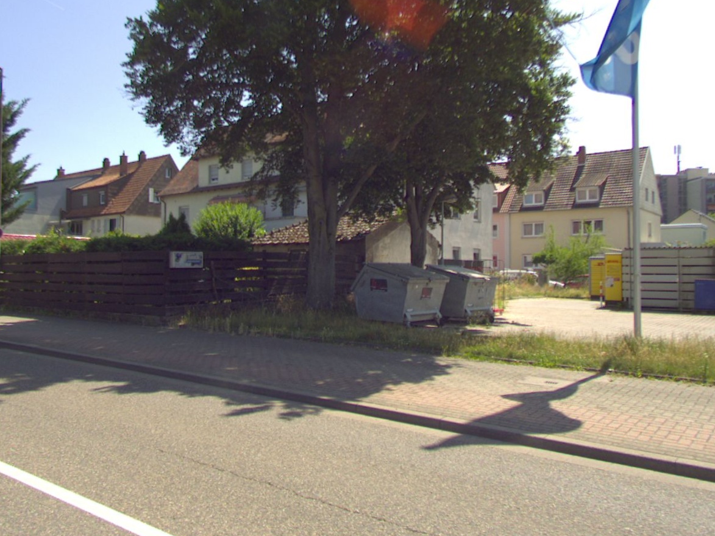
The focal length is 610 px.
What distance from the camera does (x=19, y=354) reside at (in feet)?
35.3

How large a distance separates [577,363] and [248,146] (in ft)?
44.3

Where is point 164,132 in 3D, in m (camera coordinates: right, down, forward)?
(-5.22, -3.57, 15.94)

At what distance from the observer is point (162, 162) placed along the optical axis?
5309 cm

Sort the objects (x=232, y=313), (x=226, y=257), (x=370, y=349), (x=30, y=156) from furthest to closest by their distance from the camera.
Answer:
(x=30, y=156)
(x=226, y=257)
(x=232, y=313)
(x=370, y=349)

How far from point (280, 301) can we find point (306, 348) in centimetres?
717

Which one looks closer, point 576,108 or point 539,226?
point 576,108

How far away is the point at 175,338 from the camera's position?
1247 cm

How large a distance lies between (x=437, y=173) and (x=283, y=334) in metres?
10.3

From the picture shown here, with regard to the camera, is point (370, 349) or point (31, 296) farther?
point (31, 296)

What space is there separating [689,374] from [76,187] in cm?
5760

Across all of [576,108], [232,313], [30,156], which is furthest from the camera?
[30,156]

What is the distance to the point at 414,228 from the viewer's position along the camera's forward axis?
20.8 metres

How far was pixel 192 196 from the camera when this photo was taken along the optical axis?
4189cm

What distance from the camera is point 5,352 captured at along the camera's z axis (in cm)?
1097

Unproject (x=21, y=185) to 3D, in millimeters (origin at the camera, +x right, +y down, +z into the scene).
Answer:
(-13848, -3298, 23688)

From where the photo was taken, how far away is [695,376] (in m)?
8.43

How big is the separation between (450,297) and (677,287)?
39.9ft

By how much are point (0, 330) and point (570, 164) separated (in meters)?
16.7

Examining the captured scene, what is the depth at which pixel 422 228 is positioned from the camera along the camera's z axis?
2083cm

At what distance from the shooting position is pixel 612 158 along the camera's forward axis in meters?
55.2

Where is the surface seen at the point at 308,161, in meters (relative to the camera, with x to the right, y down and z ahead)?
(-1.36, -2.85, 16.56)

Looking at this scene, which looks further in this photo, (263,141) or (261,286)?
(263,141)
